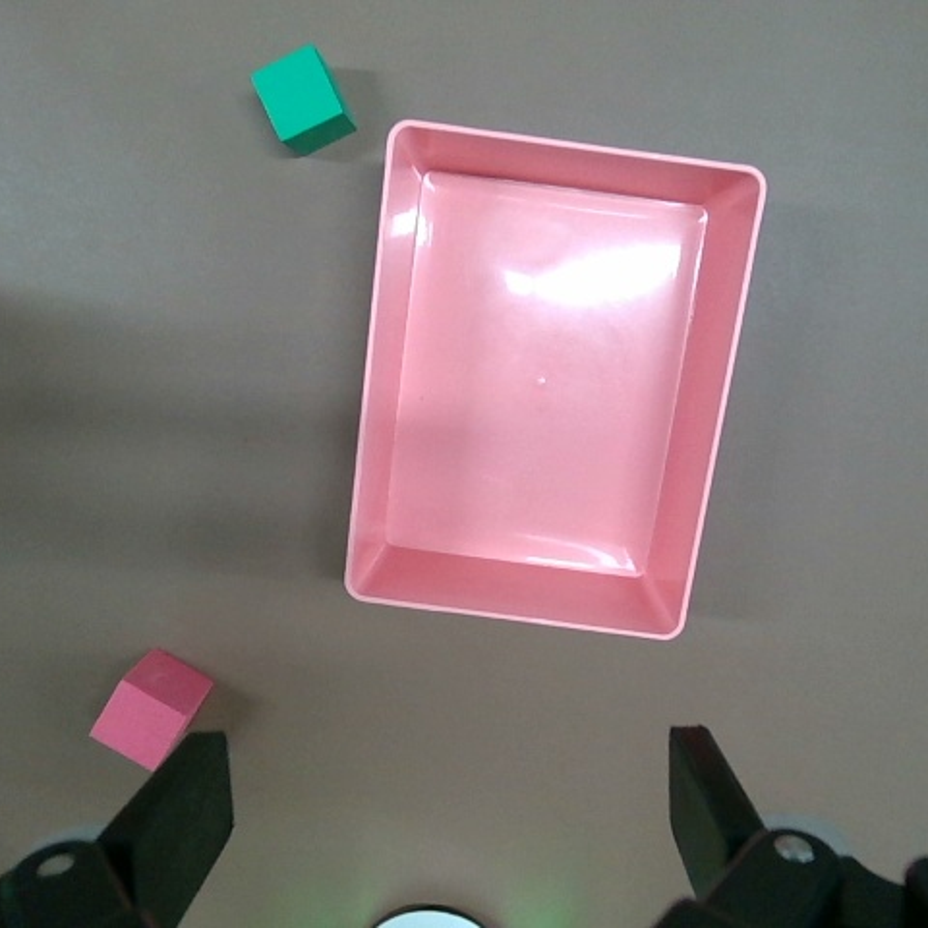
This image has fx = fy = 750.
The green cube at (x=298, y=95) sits 0.511m from the camera.
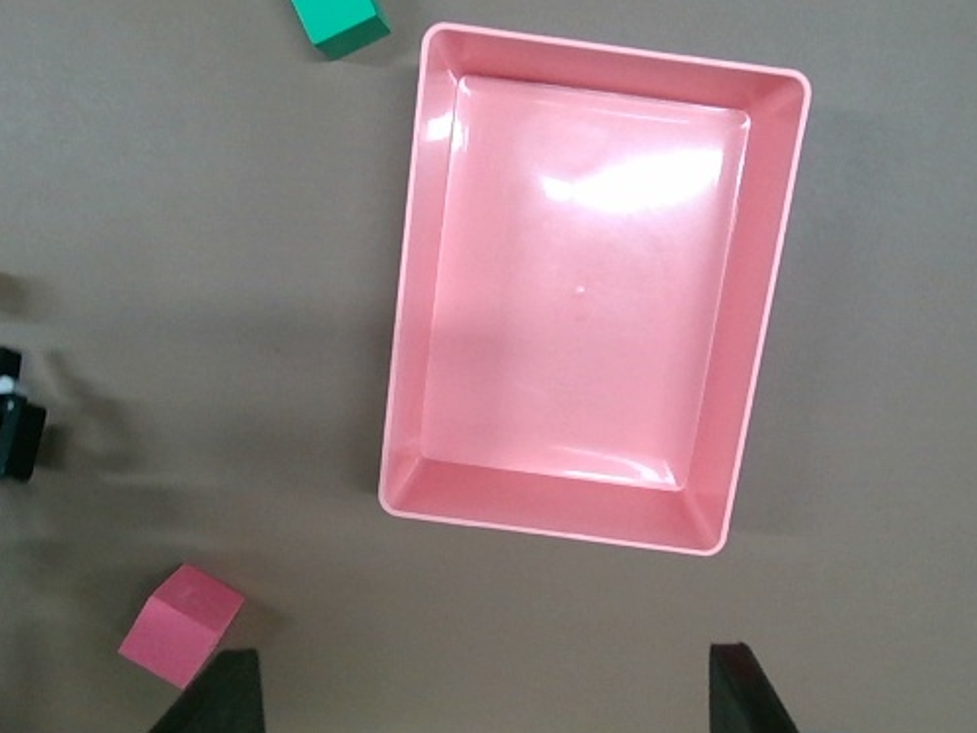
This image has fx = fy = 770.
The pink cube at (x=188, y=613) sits 0.598m from the camera.
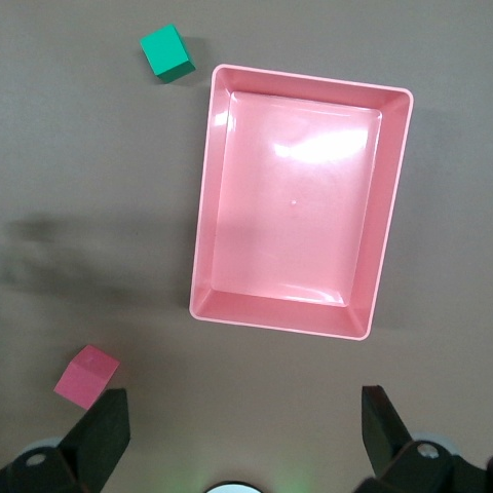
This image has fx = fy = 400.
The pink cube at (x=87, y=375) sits 0.597m from the camera.
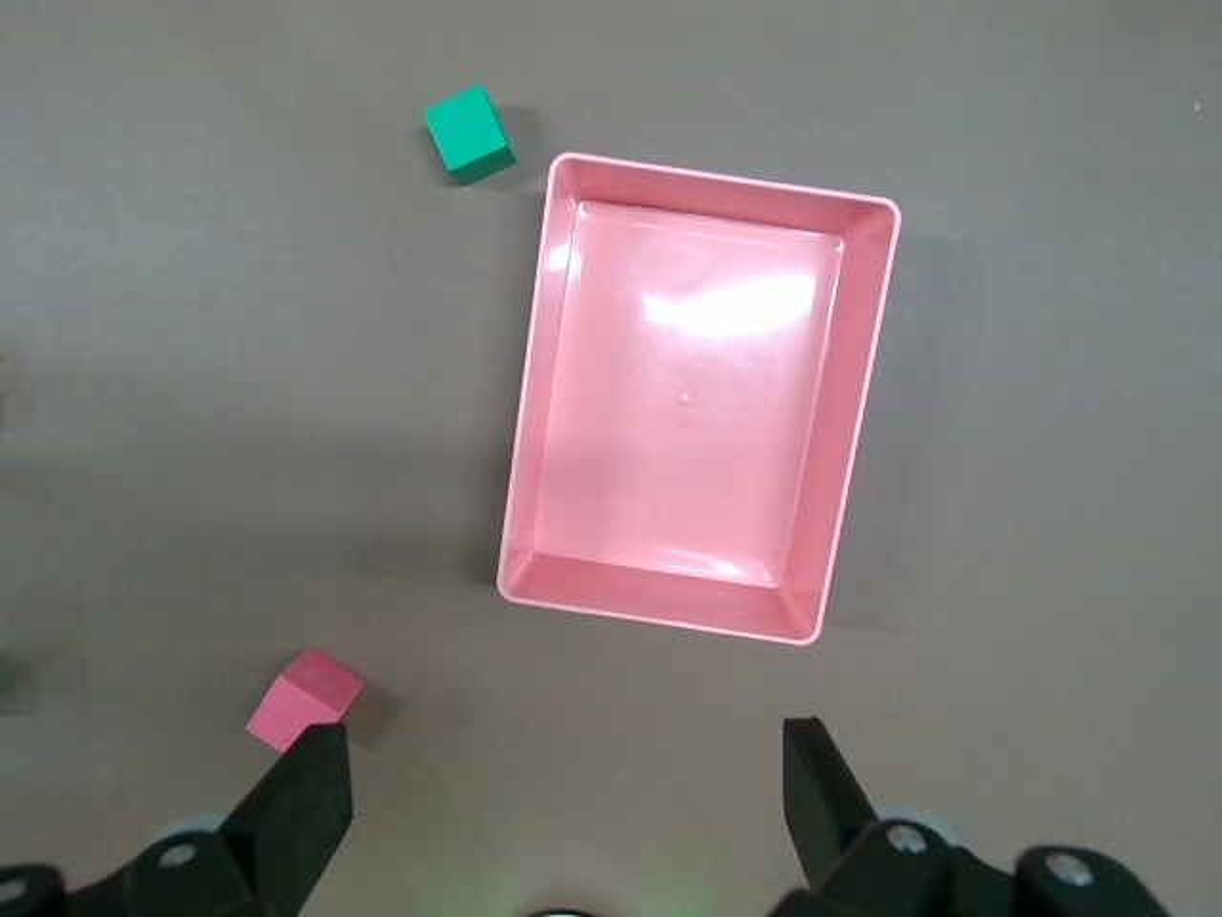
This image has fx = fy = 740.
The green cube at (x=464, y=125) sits 0.548m from the camera.
